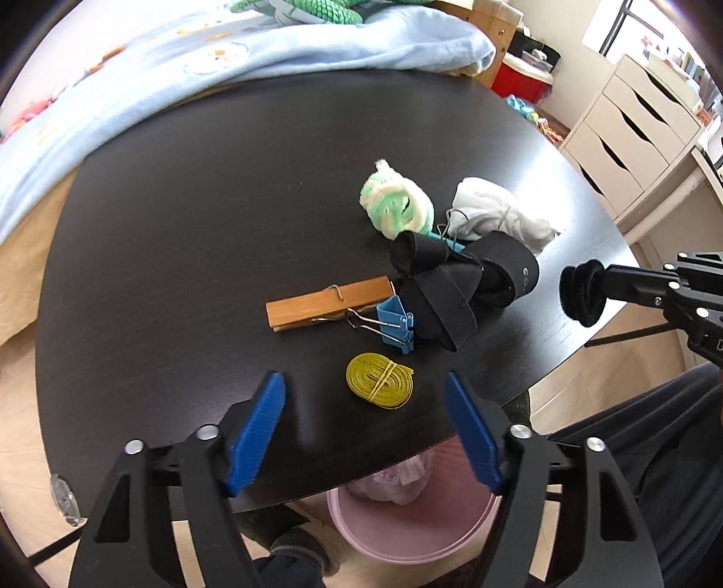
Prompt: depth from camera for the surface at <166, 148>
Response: 7.0 inches

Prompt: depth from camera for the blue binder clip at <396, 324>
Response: 4.6 inches

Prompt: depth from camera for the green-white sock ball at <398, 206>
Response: 5.3 inches

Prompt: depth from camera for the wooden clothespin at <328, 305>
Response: 5.0 inches

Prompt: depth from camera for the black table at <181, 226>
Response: 5.8 inches

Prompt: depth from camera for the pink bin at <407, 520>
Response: 12.9 inches

